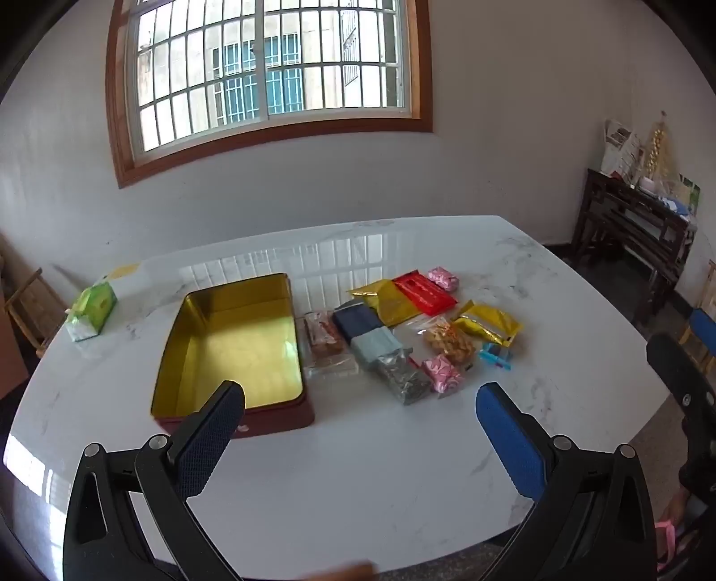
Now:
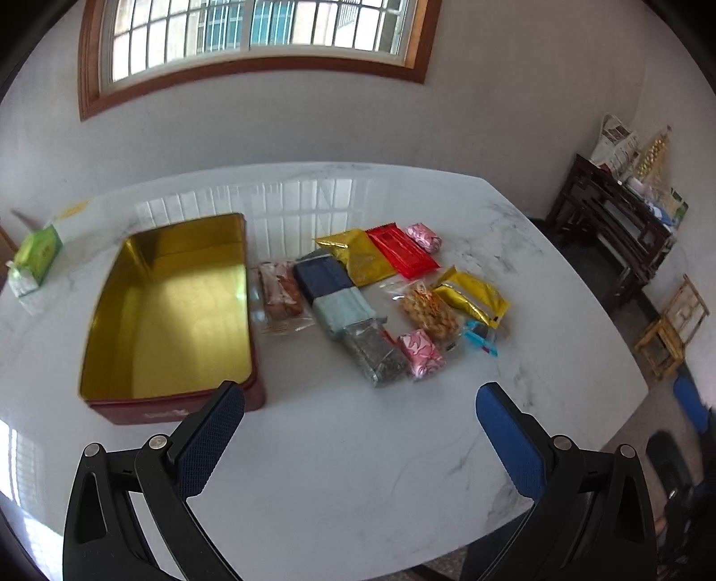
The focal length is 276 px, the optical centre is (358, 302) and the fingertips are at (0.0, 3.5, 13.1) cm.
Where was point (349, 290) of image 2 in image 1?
[380, 329]
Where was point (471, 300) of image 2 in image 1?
[485, 326]
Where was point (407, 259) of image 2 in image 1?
[428, 299]
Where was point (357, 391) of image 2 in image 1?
[390, 409]
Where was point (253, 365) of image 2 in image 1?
[303, 389]
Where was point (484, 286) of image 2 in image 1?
[498, 313]
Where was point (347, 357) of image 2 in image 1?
[381, 382]
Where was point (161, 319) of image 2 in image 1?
[220, 361]
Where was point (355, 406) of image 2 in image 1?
[388, 421]
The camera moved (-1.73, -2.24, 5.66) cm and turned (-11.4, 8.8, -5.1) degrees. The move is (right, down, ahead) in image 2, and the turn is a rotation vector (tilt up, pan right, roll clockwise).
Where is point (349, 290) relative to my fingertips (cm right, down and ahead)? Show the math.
Match in image 1: (380, 329)
Lens distortion: small
Corrected for the turn = (380, 329) rotated by (11.4, -8.8, 5.1) degrees = (337, 274)
Parallax in y = 274 - 290 = -16 px
Pixels from centre = 274 - 302 = -28 px
Depth = (focal length * move down - pixels from centre * move ahead) / parallax = (276 * (-2.24) - (-28) * 5.66) / (-16) = (-618.24 - (-158.48)) / (-16) = -459.76 / (-16) = 28.7 cm
Right of the camera = (x - centre x) * depth / focal length = (349 - 358) * 28.7 / 276 = -0.9 cm
Down from the camera = (y - centre y) * depth / focal length = (290 - 302) * 28.7 / 276 = -1.2 cm
From the fingertips = (right, down, depth) - fingertips = (-0.9, -1.2, 28.7) - (0.0, 3.5, 13.1) = (-0.9, -4.7, 15.6) cm
Would the fingertips close on that exact spot? no
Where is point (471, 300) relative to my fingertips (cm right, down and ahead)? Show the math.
Match in image 1: (485, 326)
Lens distortion: too large to triangulate
Depth by eye ≈ 30.0 cm
Right of the camera ≈ 13.0 cm
Down from the camera ≈ -0.2 cm
From the fingertips = (right, down, depth) - fingertips = (13.0, -0.2, 30.0) - (0.0, 3.5, 13.1) = (13.0, -3.7, 16.9) cm
Would the fingertips close on that exact spot? no
